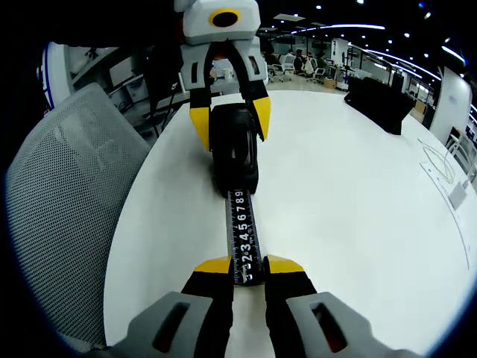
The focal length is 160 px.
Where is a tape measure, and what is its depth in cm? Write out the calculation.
Pixel: (242, 229)
Endpoints: (228, 239), (257, 236)
Span in pixels = √((257 - 228)² + (239 - 236)²) = 29 px
True span ≈ 2.5 cm
Distance from the camera = focal length × true span / span in pixels = 160 × 2.5 / 29 = 13.8 cm
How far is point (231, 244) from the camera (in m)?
0.129
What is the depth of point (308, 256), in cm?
12.1
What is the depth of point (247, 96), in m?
0.152
